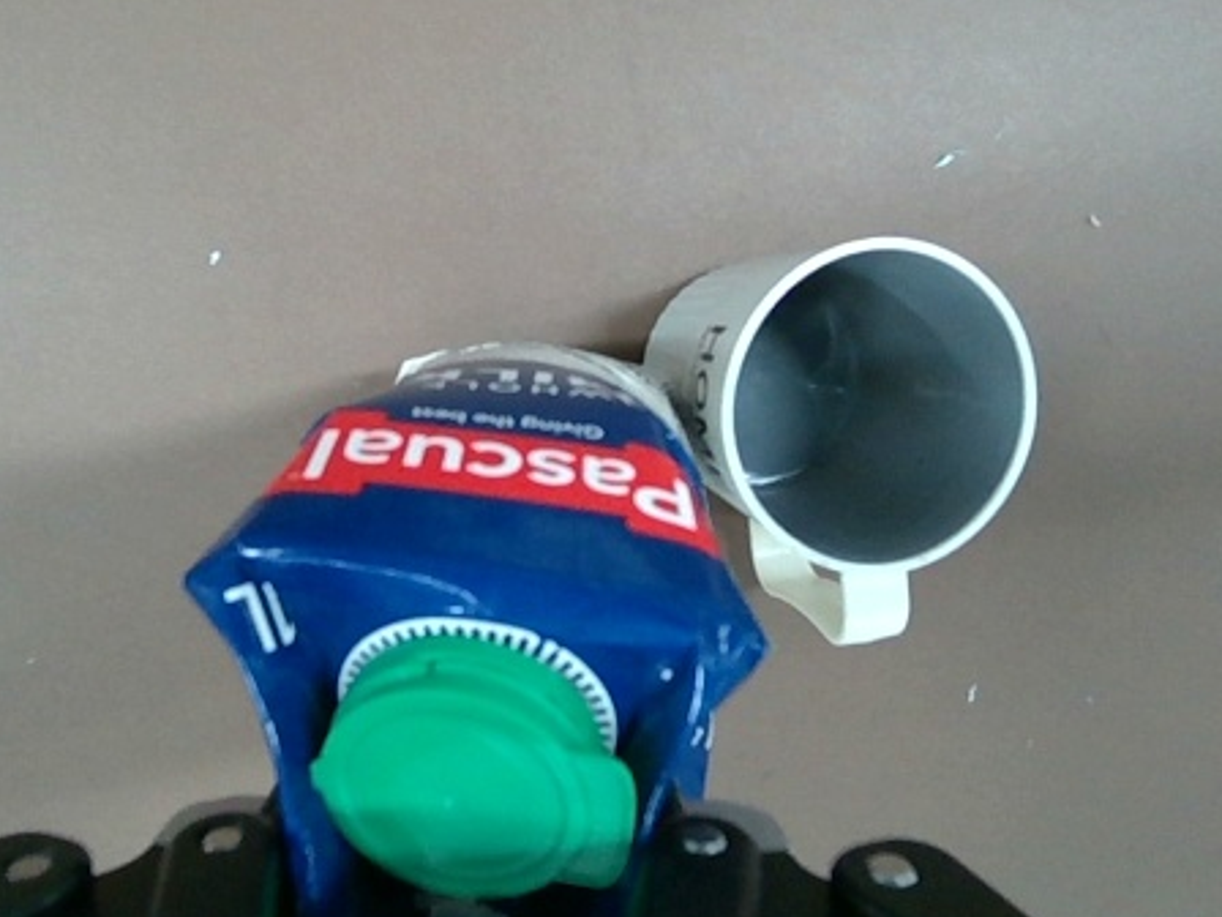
Would you mind estimating how wide the green cap is?
A) 2 centimetres
B) 5 centimetres
C) 3 centimetres
Answer: C)
Depth of the green cap from the viewer?
A) 7 centimetres
B) 11 centimetres
Answer: B)
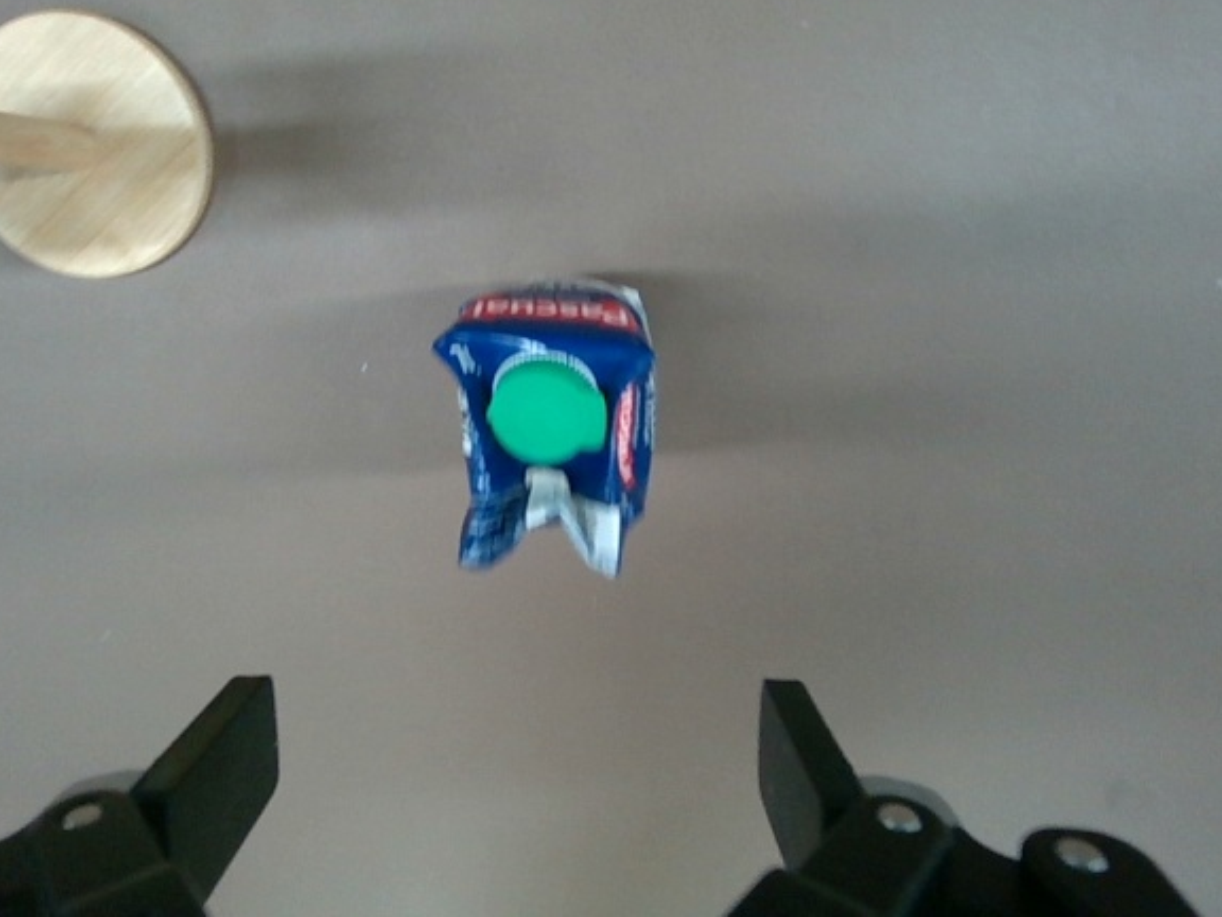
Depth of the green cap from the viewer?
A) 14 centimetres
B) 25 centimetres
C) 4 centimetres
D) 8 centimetres
Answer: B)
